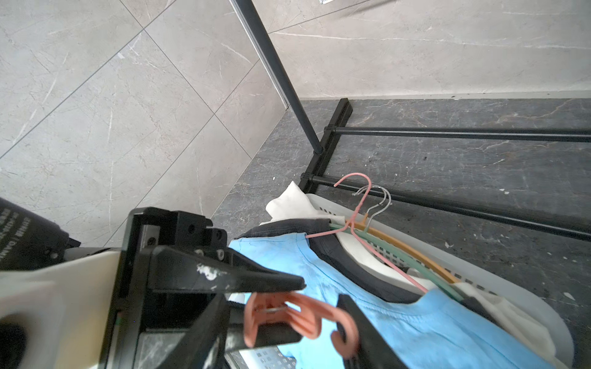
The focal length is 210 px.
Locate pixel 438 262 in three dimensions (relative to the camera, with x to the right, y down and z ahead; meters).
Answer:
(0.189, 0.090, 0.254)

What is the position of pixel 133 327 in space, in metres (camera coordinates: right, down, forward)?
(-0.076, 0.067, 0.104)

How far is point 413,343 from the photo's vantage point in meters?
0.199

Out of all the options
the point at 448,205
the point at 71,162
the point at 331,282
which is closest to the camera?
the point at 331,282

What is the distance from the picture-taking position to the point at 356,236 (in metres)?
0.298

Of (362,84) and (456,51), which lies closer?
(456,51)

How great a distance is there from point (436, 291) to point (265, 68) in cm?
78.9

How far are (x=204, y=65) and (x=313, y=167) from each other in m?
0.440

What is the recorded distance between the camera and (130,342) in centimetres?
10.2

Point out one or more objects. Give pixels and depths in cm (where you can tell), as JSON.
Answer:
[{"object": "salmon-pink clothespin", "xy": [319, 307], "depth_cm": 9.5}, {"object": "pink wire hanger", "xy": [361, 204]}]

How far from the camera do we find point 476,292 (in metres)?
0.214

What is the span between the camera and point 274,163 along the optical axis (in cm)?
67.6

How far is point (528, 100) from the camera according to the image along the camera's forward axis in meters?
0.404

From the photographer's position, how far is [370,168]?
1.615 feet

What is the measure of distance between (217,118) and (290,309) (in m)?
0.682

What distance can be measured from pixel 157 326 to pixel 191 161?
2.029ft

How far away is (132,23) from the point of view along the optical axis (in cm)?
48.8

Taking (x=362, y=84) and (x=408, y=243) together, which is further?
(x=362, y=84)
